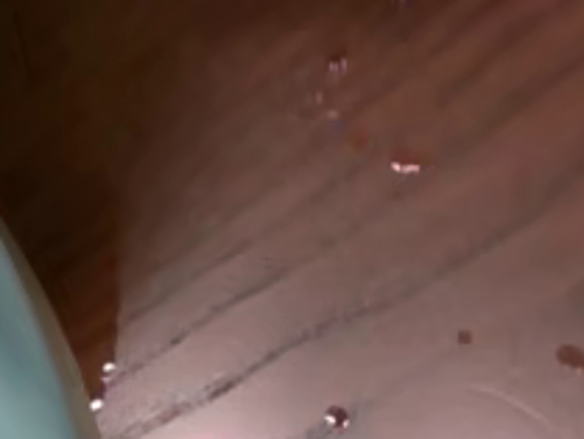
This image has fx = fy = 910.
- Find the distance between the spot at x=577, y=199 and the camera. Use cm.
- roughly 18.0 cm
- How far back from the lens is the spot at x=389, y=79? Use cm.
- roughly 17.4 cm
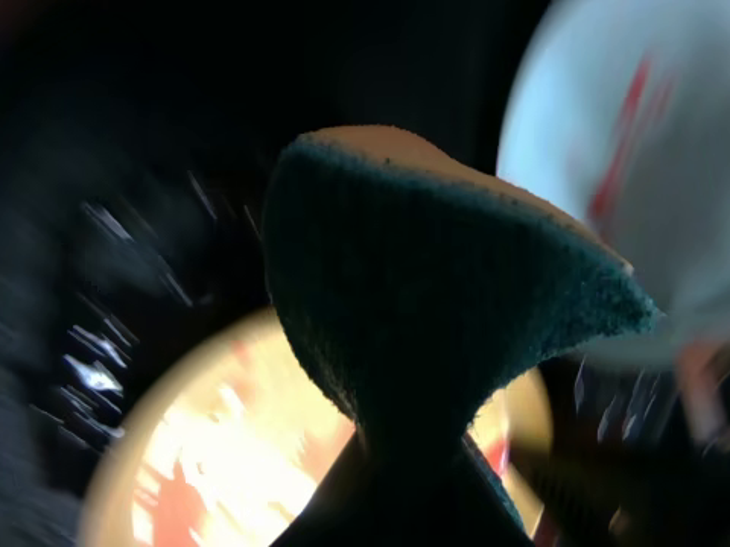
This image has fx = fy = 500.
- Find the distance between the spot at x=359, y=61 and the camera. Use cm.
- roughly 17.7 cm
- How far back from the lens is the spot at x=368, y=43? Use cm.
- roughly 17.7 cm
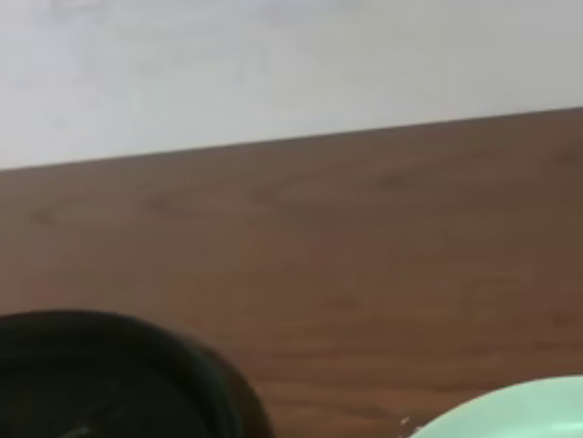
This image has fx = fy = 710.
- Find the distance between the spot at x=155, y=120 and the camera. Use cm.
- roughly 68.4 cm
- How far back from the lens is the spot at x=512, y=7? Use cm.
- roughly 53.9 cm
